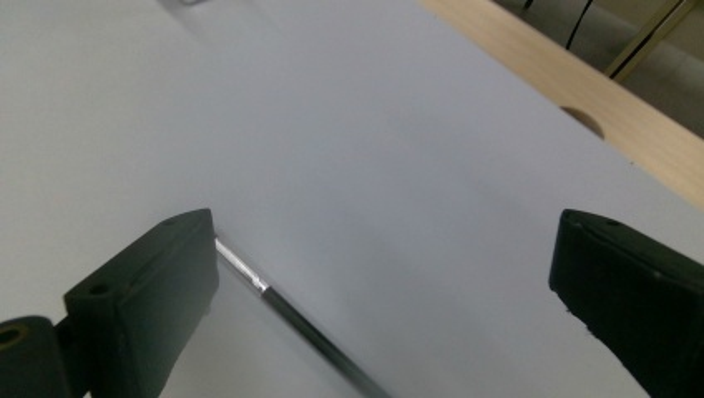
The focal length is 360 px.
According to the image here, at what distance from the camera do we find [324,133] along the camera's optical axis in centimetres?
24.9

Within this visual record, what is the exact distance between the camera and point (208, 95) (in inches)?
10.11

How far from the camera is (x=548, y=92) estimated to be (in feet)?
1.059

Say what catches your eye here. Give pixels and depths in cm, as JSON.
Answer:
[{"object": "pen", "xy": [291, 315], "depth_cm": 18.5}]

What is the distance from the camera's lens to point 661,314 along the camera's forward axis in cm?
6.4

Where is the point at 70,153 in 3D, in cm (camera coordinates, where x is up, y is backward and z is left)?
(2.8, -22.3, 17.5)

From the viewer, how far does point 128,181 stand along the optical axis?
0.217m

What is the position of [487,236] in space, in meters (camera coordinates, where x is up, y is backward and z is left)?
(-0.023, -0.221, -0.083)

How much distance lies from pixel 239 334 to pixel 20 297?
0.111 meters

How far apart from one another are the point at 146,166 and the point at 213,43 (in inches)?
4.71

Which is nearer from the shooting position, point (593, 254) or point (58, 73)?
point (593, 254)

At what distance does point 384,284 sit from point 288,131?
0.121m

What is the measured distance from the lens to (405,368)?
0.180 metres

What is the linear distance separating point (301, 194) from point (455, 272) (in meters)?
0.103

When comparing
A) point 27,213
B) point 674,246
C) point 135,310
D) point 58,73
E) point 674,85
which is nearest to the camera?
point 135,310

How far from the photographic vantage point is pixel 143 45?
275 mm

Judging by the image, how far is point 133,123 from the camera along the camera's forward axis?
238 millimetres
